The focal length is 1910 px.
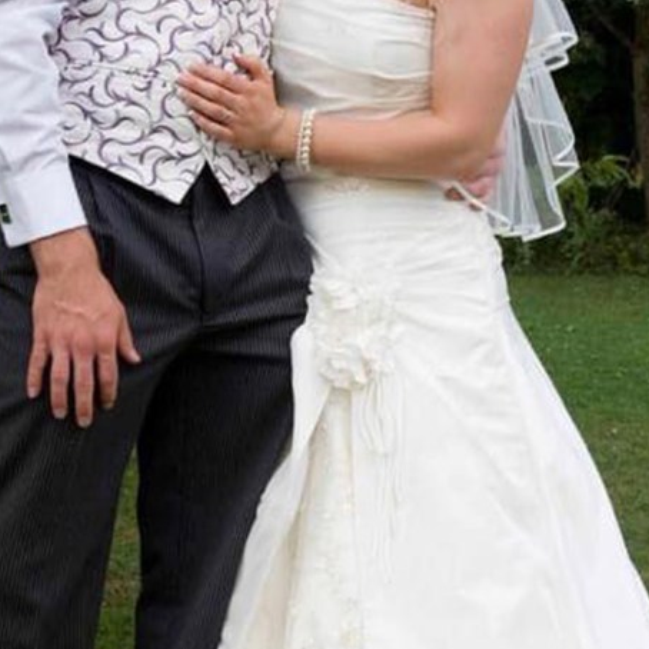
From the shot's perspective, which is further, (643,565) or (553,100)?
(643,565)

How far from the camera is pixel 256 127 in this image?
10.4 ft

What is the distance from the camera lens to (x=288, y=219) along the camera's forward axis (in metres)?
3.39

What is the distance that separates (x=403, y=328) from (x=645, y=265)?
44.4 feet

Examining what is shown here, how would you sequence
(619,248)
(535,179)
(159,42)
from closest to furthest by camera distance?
(159,42) → (535,179) → (619,248)

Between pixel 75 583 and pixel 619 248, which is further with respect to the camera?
pixel 619 248

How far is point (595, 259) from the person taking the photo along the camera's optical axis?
55.1ft

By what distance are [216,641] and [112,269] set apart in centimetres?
73

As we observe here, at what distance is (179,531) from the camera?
138 inches

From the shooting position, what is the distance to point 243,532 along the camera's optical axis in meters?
3.43

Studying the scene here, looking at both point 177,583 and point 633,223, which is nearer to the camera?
point 177,583

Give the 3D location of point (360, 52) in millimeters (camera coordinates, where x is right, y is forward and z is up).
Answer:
(62, 3253, 465)

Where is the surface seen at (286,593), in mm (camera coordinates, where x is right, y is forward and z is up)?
(-65, 3347, -468)

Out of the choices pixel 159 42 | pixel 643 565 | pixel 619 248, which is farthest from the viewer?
pixel 619 248

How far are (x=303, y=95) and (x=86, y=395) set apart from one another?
0.65m

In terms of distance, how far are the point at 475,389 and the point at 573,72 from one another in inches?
571

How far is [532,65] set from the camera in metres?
3.63

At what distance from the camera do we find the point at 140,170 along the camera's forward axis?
125 inches

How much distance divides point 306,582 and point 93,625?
0.40m

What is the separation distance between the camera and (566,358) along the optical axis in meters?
11.2

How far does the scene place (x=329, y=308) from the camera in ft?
11.0

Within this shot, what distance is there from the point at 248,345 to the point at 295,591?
0.44 m

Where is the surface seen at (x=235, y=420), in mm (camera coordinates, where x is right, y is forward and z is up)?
(-159, 3433, -172)
